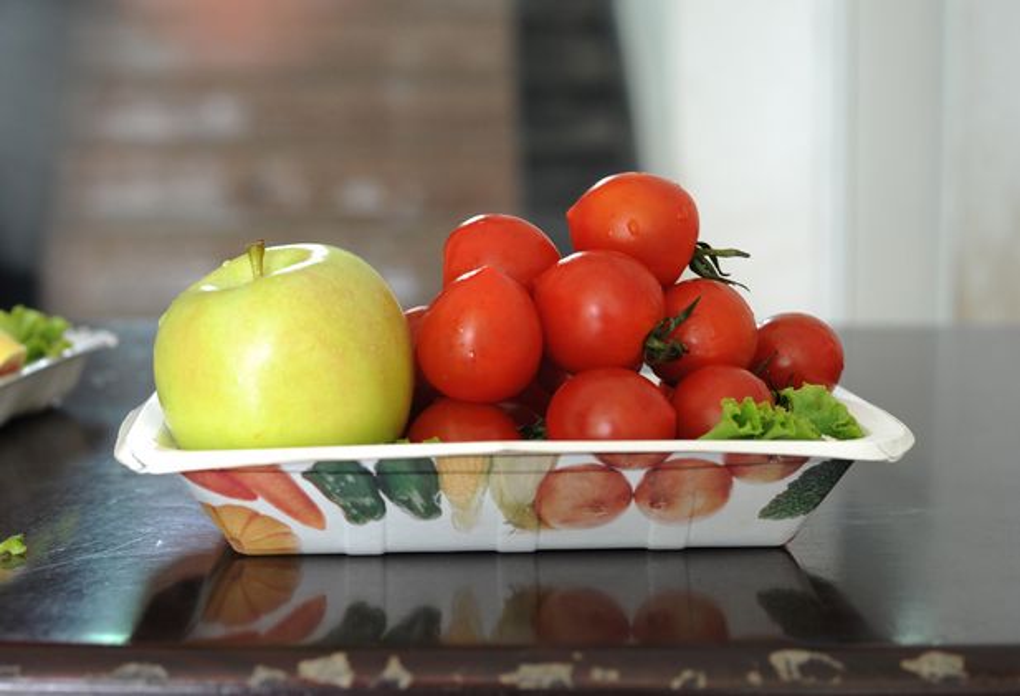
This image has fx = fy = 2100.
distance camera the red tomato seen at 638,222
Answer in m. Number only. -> 0.633
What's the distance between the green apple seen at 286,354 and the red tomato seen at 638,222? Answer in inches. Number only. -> 4.5
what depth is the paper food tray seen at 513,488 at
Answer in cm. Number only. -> 58.0
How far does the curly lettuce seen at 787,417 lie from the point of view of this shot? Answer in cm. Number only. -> 58.8
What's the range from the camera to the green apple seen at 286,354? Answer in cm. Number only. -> 60.2
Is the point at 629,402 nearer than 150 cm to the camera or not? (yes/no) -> Yes.
